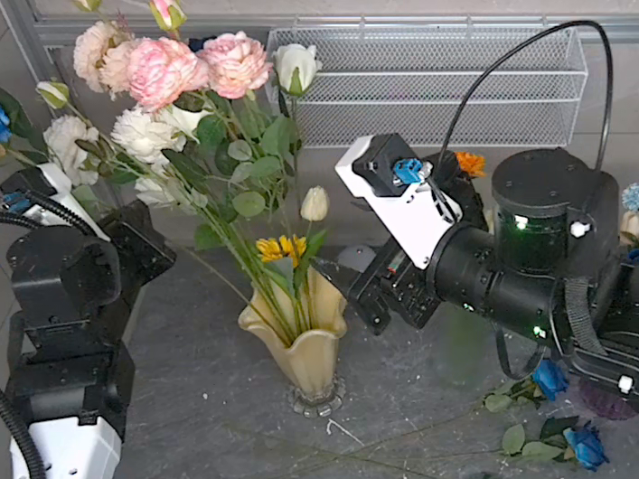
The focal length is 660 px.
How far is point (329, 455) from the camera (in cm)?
96.4
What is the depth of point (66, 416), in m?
0.487
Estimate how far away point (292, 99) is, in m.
0.818
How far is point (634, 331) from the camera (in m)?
0.383
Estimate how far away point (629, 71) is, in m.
1.006
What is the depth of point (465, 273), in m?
0.447
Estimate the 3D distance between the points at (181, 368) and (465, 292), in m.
0.744
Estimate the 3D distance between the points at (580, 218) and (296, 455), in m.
0.713
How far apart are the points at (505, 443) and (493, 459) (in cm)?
3.1
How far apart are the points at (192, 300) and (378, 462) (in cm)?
45.8
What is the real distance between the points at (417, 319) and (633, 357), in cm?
16.6
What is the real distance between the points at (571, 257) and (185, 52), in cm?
41.8
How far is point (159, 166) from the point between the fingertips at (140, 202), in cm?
7.3
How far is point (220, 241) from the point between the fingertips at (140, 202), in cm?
12.1
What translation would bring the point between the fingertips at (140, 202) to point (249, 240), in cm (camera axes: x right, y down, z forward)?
7.8, 2.6, 15.9
